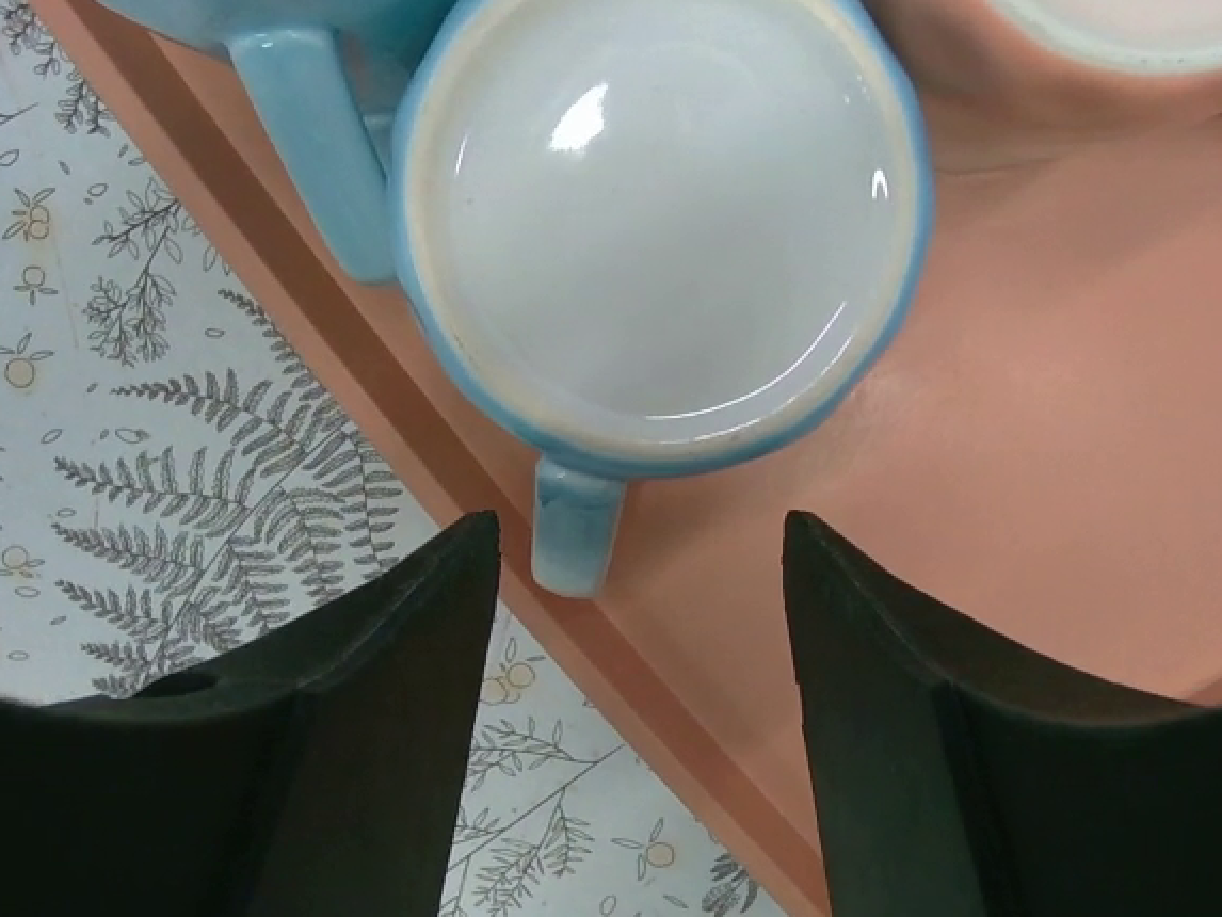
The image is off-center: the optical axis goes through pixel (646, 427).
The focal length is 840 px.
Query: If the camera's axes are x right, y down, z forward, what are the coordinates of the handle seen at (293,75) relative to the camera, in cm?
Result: (-5.1, -5.0, 11.9)
